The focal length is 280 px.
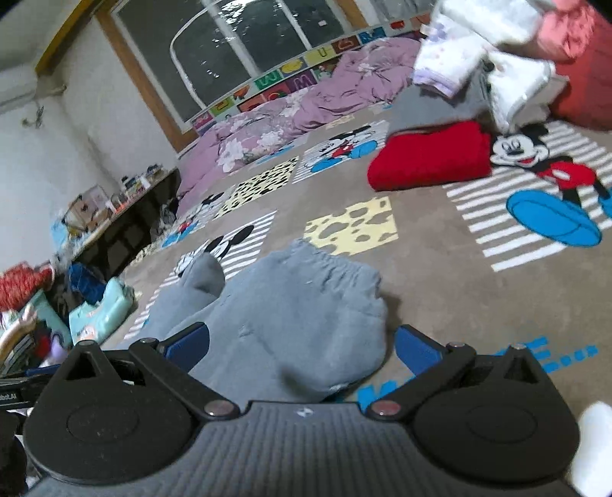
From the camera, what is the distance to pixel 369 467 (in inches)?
1.55

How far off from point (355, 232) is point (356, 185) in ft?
0.501

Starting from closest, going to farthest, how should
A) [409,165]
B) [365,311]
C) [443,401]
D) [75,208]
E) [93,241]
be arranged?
[443,401] < [365,311] < [409,165] < [93,241] < [75,208]

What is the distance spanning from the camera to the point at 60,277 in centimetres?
107.3

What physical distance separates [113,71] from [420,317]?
96.46 inches

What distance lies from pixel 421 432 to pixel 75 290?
1.555 meters

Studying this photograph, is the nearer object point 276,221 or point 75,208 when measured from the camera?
point 276,221

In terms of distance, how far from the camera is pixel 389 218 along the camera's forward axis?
14.38 inches

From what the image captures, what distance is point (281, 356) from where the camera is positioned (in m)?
0.197

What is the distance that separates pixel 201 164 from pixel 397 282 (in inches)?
63.07

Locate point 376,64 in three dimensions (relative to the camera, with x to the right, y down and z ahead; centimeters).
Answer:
(37.2, -97.2, 115.5)

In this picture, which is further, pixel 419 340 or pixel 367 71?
pixel 367 71

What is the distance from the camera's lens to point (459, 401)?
53 millimetres

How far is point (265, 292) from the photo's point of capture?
0.223 metres

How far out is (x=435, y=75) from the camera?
0.374 m

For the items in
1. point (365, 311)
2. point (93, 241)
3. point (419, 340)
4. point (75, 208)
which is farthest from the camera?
point (75, 208)

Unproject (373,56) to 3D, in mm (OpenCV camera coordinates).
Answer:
(366, -1035, 1158)

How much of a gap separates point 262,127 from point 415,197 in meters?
1.262

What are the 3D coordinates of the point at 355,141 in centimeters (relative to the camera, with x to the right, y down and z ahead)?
(15.2, -33.6, 76.5)

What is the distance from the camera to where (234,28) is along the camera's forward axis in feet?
4.334

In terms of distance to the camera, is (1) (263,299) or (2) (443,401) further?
(1) (263,299)

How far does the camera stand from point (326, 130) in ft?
3.625

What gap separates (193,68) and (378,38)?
118.6 centimetres
